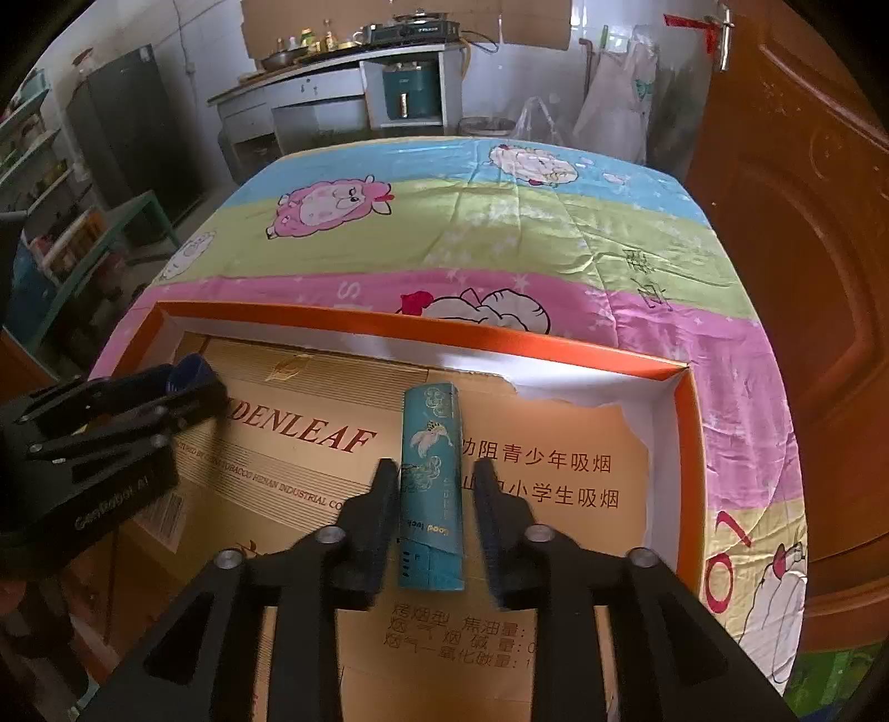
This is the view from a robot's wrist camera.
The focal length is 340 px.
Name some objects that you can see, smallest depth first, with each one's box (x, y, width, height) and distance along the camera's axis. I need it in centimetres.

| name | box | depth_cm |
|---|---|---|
| orange cardboard box | [109, 302, 594, 420] | 13.0 |
| white plastic bag | [512, 97, 54, 49] | 80.1 |
| trash bin | [458, 116, 58, 22] | 129.8 |

